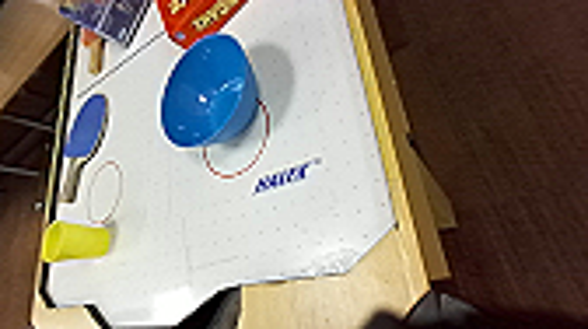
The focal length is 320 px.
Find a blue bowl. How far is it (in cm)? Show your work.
Pixel: (208, 92)
Endpoints: (210, 36), (210, 141)
Size in pixels = 141 - 36 = 105 px
True size ≈ 14.1 cm
Distance = focal length × true size / size in pixels = 320 × 14.1 / 105 = 43.0 cm
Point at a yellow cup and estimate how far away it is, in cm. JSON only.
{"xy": [75, 239], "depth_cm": 51.8}
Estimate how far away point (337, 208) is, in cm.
31.8
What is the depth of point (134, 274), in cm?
49.4
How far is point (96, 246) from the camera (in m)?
0.544
